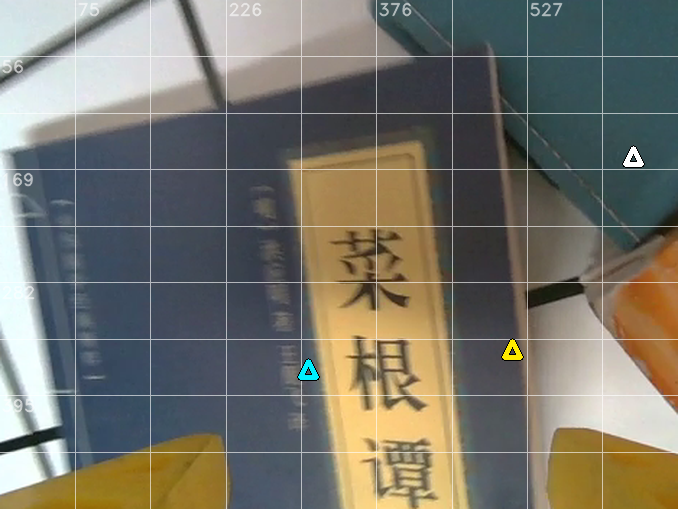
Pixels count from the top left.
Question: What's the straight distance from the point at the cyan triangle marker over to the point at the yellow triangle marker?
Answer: 0.046 metres.

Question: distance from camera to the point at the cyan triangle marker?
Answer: 0.129 metres.

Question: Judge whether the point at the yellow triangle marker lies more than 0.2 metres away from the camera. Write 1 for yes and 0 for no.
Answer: 0

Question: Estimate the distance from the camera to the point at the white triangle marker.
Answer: 0.099 metres.

